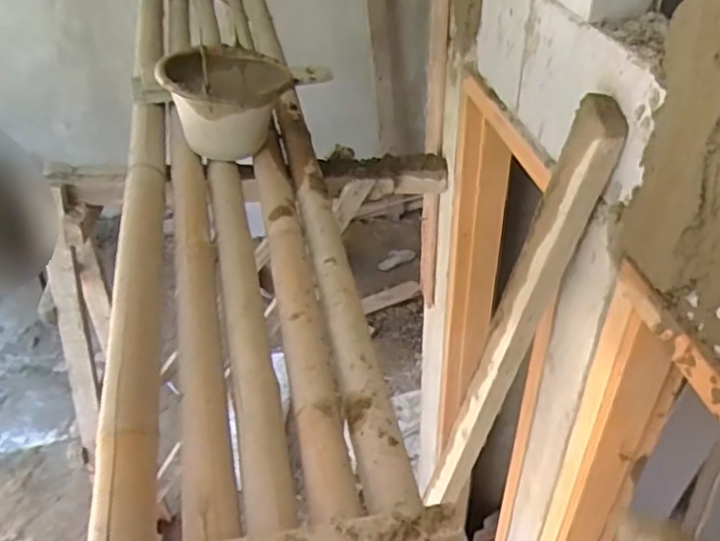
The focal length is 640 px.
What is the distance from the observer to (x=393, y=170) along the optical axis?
1487 mm

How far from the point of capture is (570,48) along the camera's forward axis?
854 millimetres

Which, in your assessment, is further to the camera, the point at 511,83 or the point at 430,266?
the point at 430,266

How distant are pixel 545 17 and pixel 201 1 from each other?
1.853 m

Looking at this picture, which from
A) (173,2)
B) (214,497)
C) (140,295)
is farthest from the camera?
(173,2)

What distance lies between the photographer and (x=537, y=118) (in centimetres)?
98.3

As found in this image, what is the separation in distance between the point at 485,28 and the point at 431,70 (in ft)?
1.003

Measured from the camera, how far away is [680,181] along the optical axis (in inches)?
24.66

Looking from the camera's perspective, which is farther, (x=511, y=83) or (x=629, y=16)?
(x=511, y=83)

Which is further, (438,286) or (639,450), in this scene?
(438,286)

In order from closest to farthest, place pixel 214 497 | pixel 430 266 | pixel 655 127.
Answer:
pixel 655 127
pixel 214 497
pixel 430 266

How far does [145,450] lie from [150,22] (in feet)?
6.335

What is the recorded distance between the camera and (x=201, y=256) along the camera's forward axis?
1.109 meters

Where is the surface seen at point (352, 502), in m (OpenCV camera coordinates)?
(-0.009, 0.278, 0.766)

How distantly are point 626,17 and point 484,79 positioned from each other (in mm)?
434

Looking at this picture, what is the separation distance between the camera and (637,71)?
707mm

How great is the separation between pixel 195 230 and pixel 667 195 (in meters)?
0.810

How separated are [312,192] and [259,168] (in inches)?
8.80

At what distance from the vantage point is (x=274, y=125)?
154.6 centimetres

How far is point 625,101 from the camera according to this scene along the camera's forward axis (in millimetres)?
735

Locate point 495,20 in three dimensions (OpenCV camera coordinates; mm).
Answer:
(236, -435, 1109)

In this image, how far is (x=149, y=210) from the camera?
1.234 meters

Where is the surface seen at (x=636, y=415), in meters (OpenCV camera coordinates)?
(0.378, 0.198, 0.871)
